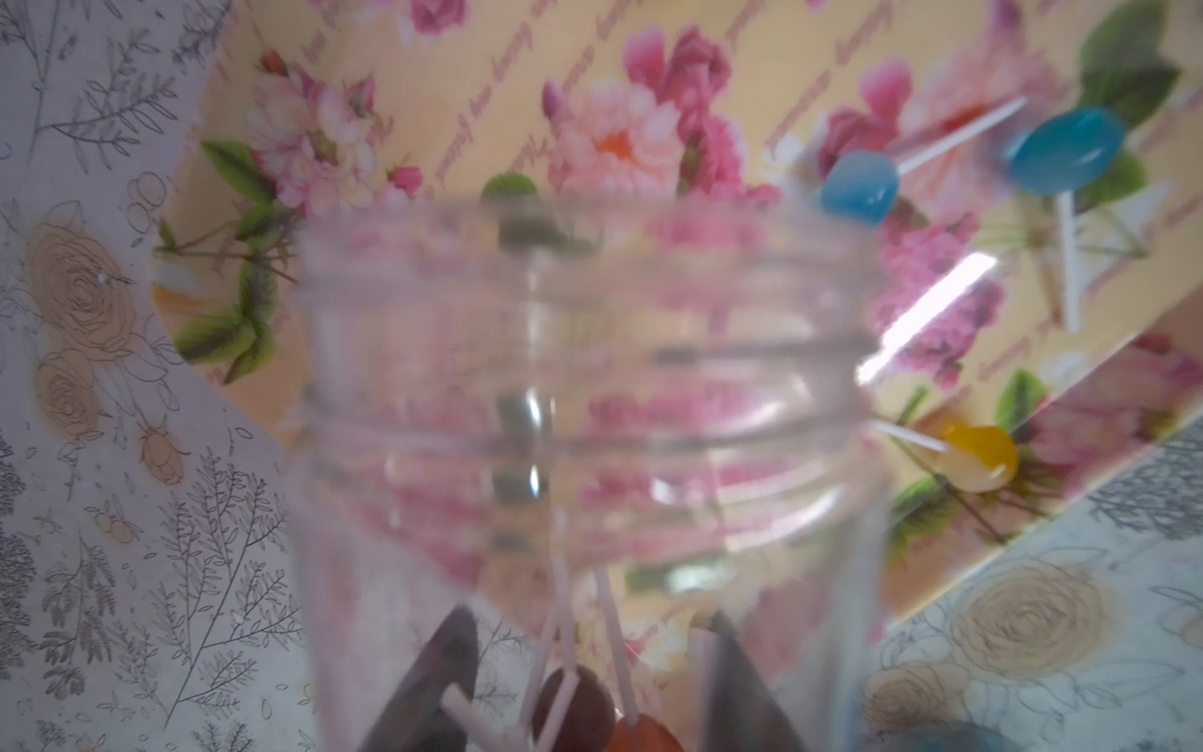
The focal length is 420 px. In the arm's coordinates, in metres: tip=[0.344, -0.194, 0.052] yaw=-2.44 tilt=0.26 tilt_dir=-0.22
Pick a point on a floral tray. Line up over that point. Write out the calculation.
Floral tray: pixel (369, 103)
Spot straight below the gripper: (605, 531)
Gap right in the image ~ -0.059 m
Gap up in the image ~ 0.111 m
Image right, in the arm's axes = (cos(yaw), sin(yaw)) = (cos(-2.44), sin(-2.44)) = (-0.764, -0.645)
Image up, in the arm's axes = (-sin(yaw), cos(yaw)) = (0.645, -0.764)
Move = gap right * image right + gap up * image up = -0.059 * (-0.764, -0.645) + 0.111 * (0.645, -0.764) = (0.117, -0.047) m
Goal = tip + move = (0.344, -0.194) + (0.117, -0.047) = (0.461, -0.241) m
Distance to move = sqrt(0.117**2 + (-0.047)**2) = 0.126 m
Lined up to begin with (within 0.02 m)? 0.126 >= 0.02, so no
